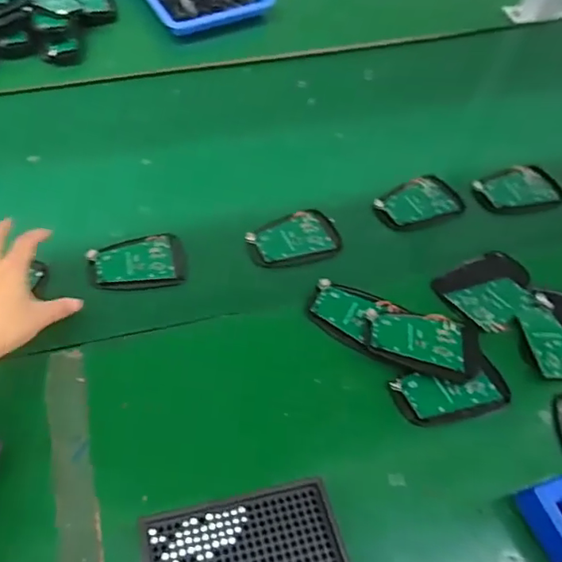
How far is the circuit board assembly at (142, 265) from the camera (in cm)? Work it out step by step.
Edge pixels: (89, 270), (184, 257)
True span ≈ 9.9 cm
Apparent span = √((184 − 89)² + (270 − 257)²) = 96 px
Focal length ≈ 520 px
Distance from the camera = focal length × true span / apparent span = 520 × 9.9 / 96 = 53.6 cm
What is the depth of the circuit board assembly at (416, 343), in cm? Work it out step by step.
Edge pixels: (368, 328), (478, 356)
True span ≈ 10.1 cm
Apparent span = √((478 − 368)² + (356 − 328)²) = 114 px
Distance from the camera = focal length × true span / apparent span = 520 × 10.1 / 114 = 46.1 cm
